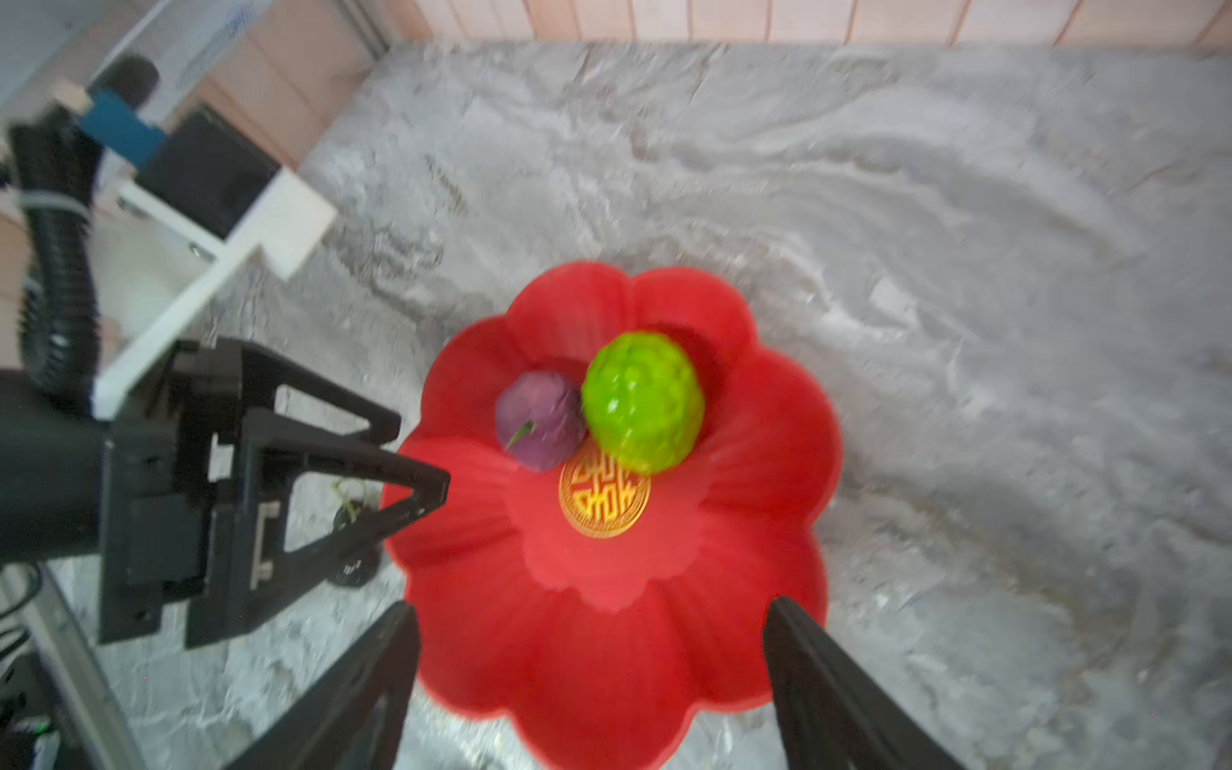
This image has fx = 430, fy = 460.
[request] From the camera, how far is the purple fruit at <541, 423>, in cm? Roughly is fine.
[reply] Close to 25 cm.
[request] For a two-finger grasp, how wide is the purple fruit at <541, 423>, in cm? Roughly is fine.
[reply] I'd say 6 cm.
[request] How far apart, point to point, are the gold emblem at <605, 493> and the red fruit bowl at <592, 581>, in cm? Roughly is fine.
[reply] Close to 5 cm.
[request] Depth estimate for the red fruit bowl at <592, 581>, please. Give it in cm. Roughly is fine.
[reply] 26 cm or so.
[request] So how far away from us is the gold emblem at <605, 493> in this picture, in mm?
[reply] 274 mm or so.
